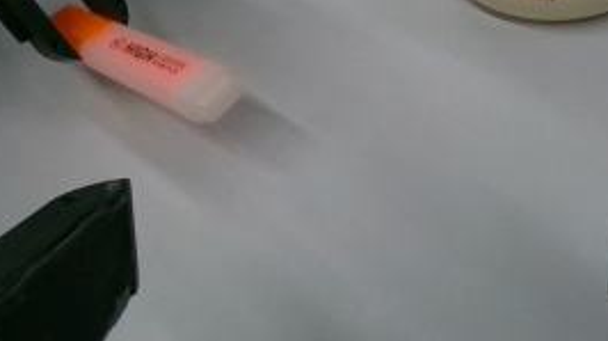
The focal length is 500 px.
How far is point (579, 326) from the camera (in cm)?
14.7
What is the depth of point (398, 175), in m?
0.19
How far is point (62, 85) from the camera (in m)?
0.26
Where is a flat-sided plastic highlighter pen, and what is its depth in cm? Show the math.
Pixel: (181, 81)
Opposite edges: (132, 88), (154, 37)
Span in the image = sqrt((154 - 132)^2 + (88 - 37)^2) = 56 px
Actual span: about 2.3 cm
Distance = focal length * actual span / span in the image = 500 * 2.3 / 56 = 20.5 cm
